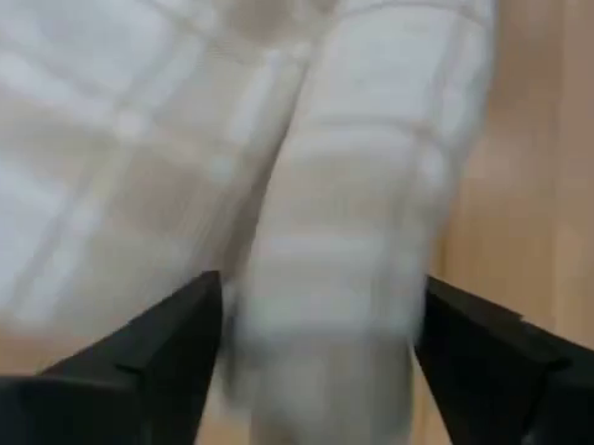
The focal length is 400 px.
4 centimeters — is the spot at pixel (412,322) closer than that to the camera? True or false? False.
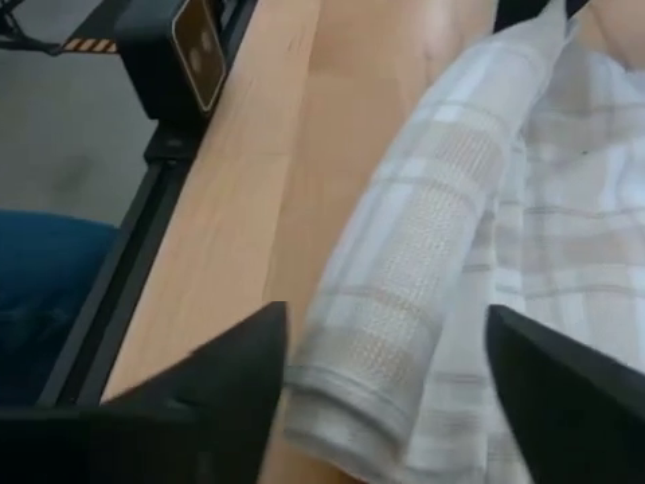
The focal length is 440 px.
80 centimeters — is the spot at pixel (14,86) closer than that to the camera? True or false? False.
